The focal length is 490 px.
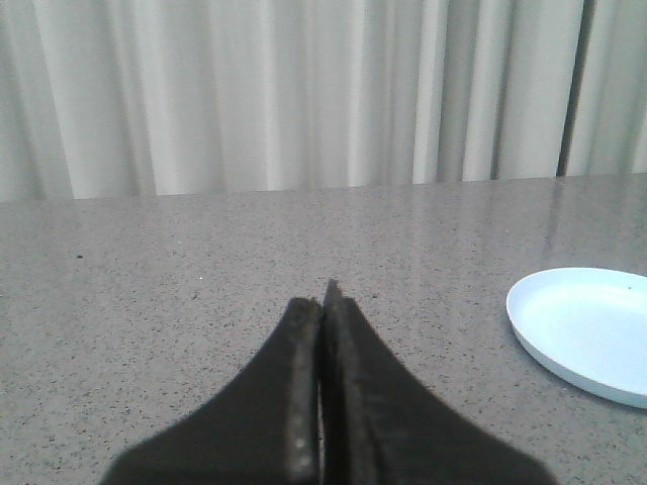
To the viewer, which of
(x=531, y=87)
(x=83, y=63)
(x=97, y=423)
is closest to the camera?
(x=97, y=423)

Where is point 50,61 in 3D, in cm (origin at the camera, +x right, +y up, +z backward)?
(-38.5, 22.4, -70.3)

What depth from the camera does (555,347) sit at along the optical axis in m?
0.414

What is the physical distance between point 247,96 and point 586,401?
0.592m

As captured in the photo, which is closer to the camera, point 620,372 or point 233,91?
point 620,372

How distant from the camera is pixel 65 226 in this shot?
2.253ft

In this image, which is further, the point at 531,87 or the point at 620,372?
the point at 531,87

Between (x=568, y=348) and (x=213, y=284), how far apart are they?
341mm

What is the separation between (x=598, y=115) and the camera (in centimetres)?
80.2

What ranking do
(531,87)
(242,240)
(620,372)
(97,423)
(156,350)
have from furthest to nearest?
(531,87) → (242,240) → (156,350) → (620,372) → (97,423)

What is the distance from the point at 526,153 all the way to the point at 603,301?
0.402m

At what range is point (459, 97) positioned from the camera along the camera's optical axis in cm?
78.3

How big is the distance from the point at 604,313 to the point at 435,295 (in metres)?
0.151

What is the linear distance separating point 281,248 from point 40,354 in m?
0.273

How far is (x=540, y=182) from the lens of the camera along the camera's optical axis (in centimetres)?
80.6

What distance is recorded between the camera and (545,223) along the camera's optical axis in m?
0.653

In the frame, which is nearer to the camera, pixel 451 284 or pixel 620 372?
pixel 620 372

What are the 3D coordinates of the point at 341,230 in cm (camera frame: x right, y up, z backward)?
(2.2, -1.4, -64.9)

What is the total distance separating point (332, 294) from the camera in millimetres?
124

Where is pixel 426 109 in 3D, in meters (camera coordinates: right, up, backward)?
(0.157, 0.170, -0.766)

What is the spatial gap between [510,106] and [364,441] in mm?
819

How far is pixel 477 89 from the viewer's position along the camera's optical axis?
30.23 inches

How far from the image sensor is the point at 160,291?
517 mm
